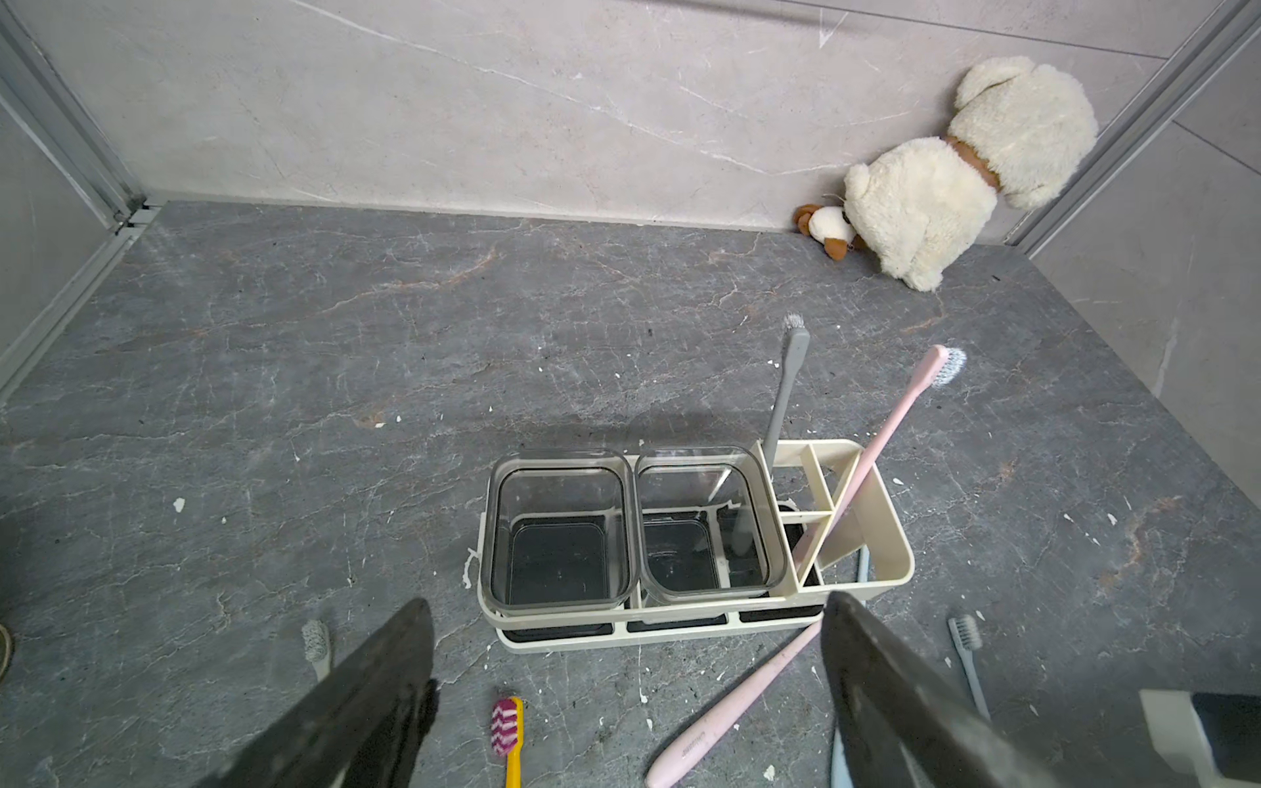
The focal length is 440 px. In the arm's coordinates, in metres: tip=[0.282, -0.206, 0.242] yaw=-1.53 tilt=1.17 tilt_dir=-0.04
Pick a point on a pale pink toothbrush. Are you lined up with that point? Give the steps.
Pale pink toothbrush: at (943, 362)
Going straight down, the gripper lands at: (568, 718)
Offset right in the picture: about 0.171 m
Offset up in the picture: about 0.128 m
Picture right, in the arm's axes = (cos(yaw), sin(yaw)) = (cos(-1.53), sin(-1.53)) = (0.041, -0.999)
Picture up, in the arm's axes = (-sin(yaw), cos(yaw)) = (0.999, 0.041)
Move = offset right * picture right + offset up * picture up = 0.171 * (0.041, -0.999) + 0.128 * (0.999, 0.041) = (0.135, -0.166) m
Goal = tip + move = (0.282, -0.206) + (0.135, -0.166) = (0.417, -0.372) m
Distance to move = sqrt(0.135^2 + (-0.166)^2) = 0.214 m
Lined up (within 0.02 m)? 0.214 >= 0.02, so no
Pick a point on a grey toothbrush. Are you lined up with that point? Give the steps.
Grey toothbrush: at (965, 633)
Going straight down, the gripper lands at: (568, 718)
Offset right in the picture: about 0.292 m
Offset up in the picture: about 0.048 m
Picture right, in the arm's axes = (cos(yaw), sin(yaw)) = (cos(-1.53), sin(-1.53)) = (0.041, -0.999)
Picture up, in the arm's axes = (-sin(yaw), cos(yaw)) = (0.999, 0.041)
Move = offset right * picture right + offset up * picture up = 0.292 * (0.041, -0.999) + 0.048 * (0.999, 0.041) = (0.060, -0.290) m
Goal = tip + move = (0.282, -0.206) + (0.060, -0.290) = (0.342, -0.496) m
Distance to move = sqrt(0.060^2 + (-0.290)^2) = 0.296 m
Lined up (within 0.02 m)? 0.296 >= 0.02, so no
